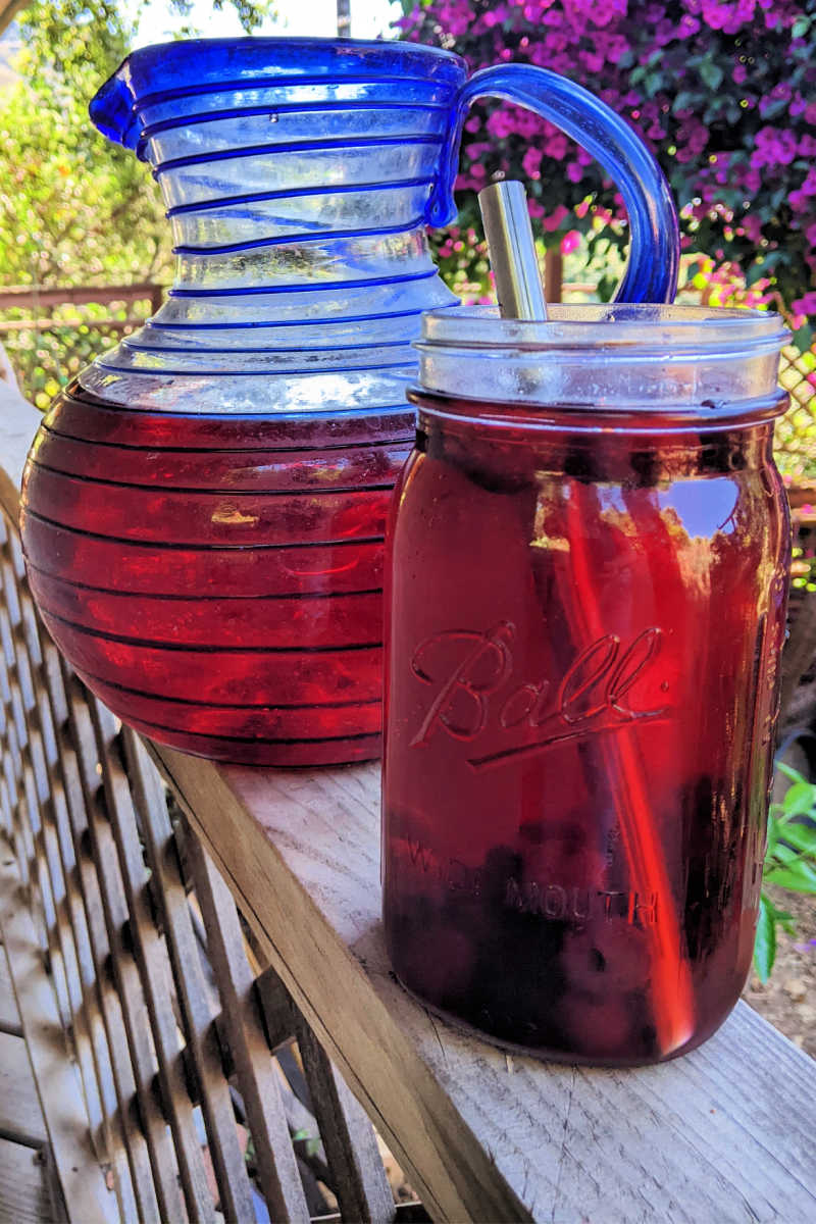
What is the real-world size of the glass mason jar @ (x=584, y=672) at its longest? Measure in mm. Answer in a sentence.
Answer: End to end, the glass mason jar @ (x=584, y=672) spans about 172 millimetres.
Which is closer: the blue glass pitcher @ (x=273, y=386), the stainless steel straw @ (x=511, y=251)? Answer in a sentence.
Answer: When the blue glass pitcher @ (x=273, y=386) and the stainless steel straw @ (x=511, y=251) are compared by distance to the camera, the closer is the stainless steel straw.
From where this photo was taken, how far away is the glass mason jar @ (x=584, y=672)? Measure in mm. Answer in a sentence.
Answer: Seen from the camera, the glass mason jar @ (x=584, y=672) lies at a depth of 376 millimetres.
